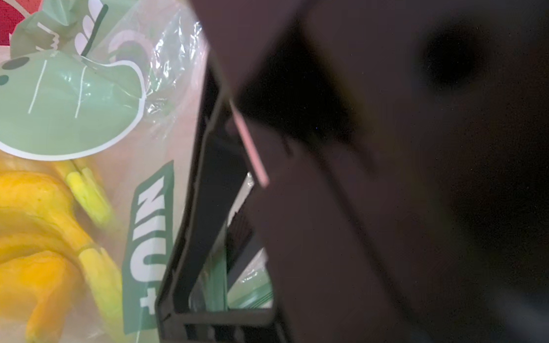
Input: For this image, determine the depth of point (35, 110).
Output: Estimated at 14.3cm.
Input: For this image, determine the depth of point (137, 262).
Output: 11.8cm or so.
Input: distance from camera to point (8, 117)?
Output: About 13.6cm from the camera.
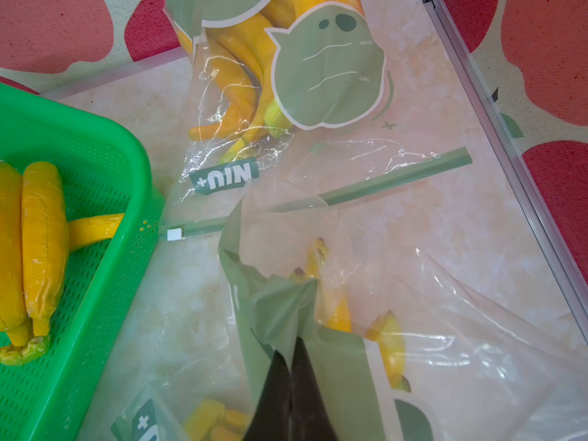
Input: For this image, determine the depth of point (286, 393).
Output: Estimated at 6.9cm.
Input: For this image, determine the depth of point (378, 172).
Output: 29.4cm or so.
Input: distance from camera to point (327, 393)?
Output: About 8.2cm from the camera.
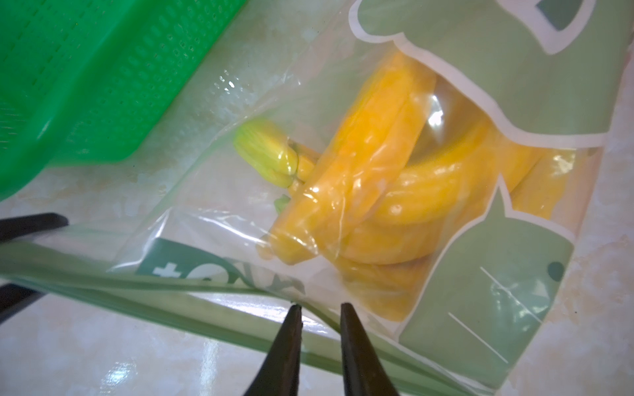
Input: For this image, determine the depth of point (145, 69).
Output: Estimated at 15.3cm.
Input: For this image, determine the depth of point (85, 202).
Output: 20.1cm or so.
Input: distance from camera to point (85, 113)?
Output: About 13.4cm from the camera.
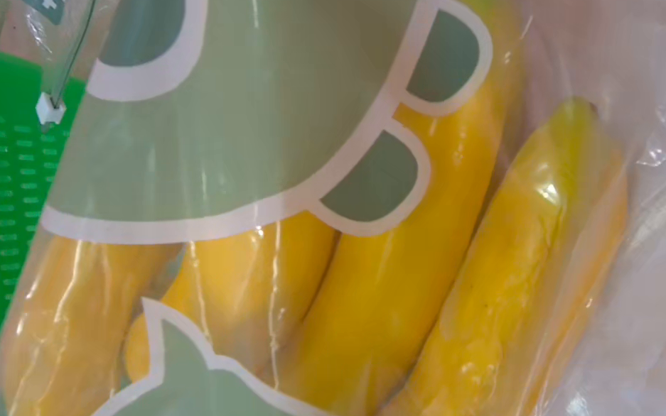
Input: For this image, determine the depth of point (585, 368).
Output: Estimated at 16.5cm.
Input: For this image, determine the depth of point (264, 196).
Output: 12.1cm or so.
Input: distance from camera to point (657, 389)?
Output: About 14.8cm from the camera.
